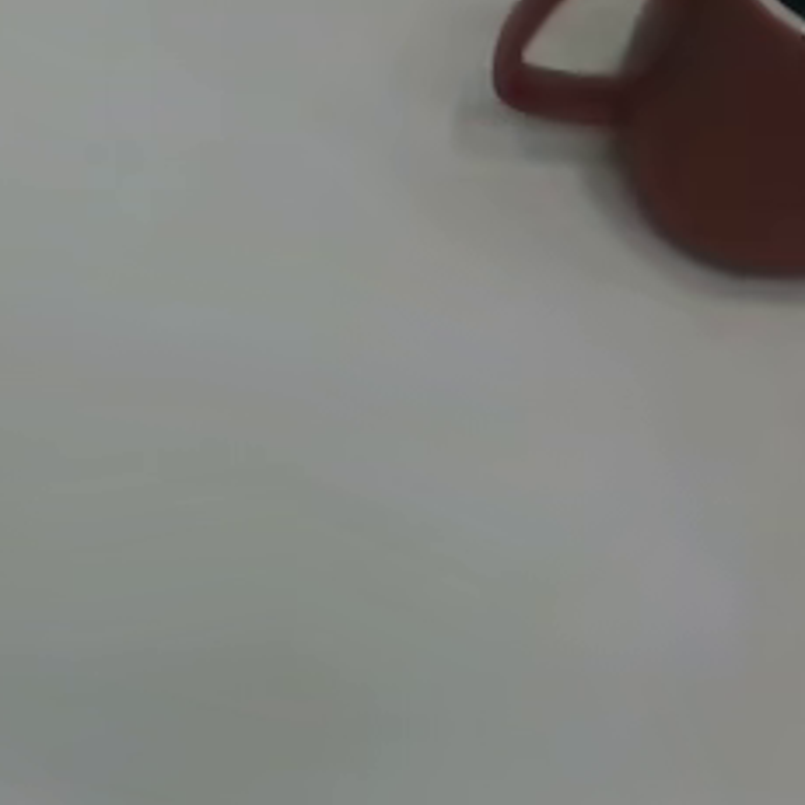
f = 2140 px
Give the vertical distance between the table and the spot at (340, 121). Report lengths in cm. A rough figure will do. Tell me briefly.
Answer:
Its height is 0 centimeters.
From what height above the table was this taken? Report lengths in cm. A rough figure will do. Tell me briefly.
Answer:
The camera is at 46 centimeters.
